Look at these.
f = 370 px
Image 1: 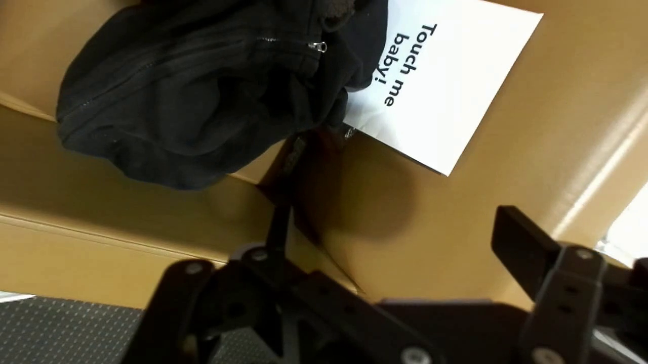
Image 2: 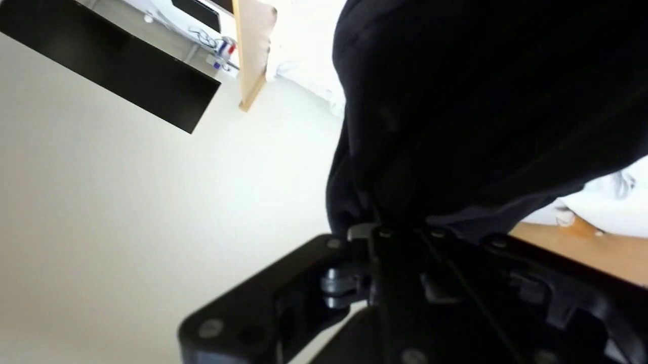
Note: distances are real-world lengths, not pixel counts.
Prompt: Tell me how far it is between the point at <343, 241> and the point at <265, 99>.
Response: 211 cm.

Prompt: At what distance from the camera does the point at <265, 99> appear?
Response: 214 cm.

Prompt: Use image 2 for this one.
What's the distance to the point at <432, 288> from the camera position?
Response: 11 cm.

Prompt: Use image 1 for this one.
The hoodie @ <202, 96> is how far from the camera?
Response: 40 cm.

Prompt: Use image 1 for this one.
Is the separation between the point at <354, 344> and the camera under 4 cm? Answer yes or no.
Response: No.

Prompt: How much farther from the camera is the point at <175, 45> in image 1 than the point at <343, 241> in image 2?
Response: 23 cm.

